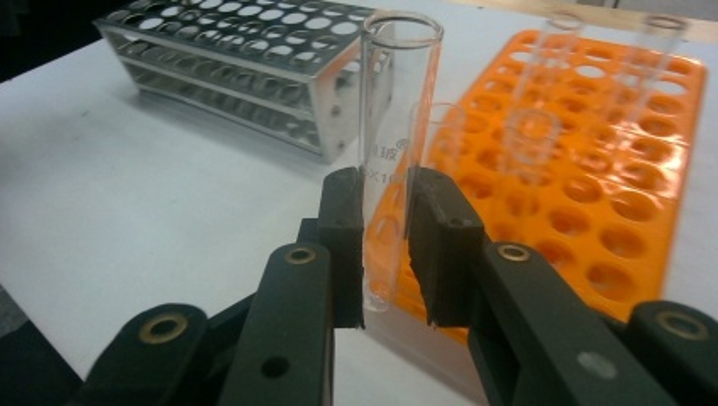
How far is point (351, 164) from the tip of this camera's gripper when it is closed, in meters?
0.170

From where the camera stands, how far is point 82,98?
1.238 ft

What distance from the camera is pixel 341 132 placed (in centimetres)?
27.4

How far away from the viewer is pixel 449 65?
1.164 ft

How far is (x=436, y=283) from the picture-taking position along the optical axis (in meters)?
0.081

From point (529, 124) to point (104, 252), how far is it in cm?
26.5

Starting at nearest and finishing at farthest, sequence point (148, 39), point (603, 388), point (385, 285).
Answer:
1. point (603, 388)
2. point (385, 285)
3. point (148, 39)

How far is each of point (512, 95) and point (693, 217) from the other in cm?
13.0

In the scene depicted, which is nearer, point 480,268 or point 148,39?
point 480,268

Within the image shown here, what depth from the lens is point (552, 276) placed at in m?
0.066

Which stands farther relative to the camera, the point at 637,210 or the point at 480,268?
the point at 637,210

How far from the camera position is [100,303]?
0.219m

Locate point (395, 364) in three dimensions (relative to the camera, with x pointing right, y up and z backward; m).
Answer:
(0.018, -0.080, -0.180)

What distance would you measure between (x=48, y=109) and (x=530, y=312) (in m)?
0.476

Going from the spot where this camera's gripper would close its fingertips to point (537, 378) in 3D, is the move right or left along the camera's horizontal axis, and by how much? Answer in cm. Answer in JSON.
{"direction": "right", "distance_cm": 1.7}

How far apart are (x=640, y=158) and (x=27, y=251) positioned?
1.258ft

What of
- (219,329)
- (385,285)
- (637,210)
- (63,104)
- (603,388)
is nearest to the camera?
(603,388)

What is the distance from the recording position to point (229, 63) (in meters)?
0.274

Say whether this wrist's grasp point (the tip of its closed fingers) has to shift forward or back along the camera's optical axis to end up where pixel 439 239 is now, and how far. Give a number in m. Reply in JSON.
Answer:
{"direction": "back", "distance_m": 0.035}

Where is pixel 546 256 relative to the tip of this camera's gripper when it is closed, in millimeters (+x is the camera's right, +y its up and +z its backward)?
(74, -17, -50)

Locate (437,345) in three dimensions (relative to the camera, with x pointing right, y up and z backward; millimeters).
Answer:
(40, -72, -183)

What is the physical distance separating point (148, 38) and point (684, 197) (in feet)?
1.323

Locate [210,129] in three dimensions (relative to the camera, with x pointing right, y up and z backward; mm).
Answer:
(-130, 64, -323)

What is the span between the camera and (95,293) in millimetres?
224

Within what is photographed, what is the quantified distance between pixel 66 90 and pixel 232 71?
0.242 m

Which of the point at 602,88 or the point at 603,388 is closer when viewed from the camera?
the point at 603,388

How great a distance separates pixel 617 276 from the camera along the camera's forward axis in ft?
0.496
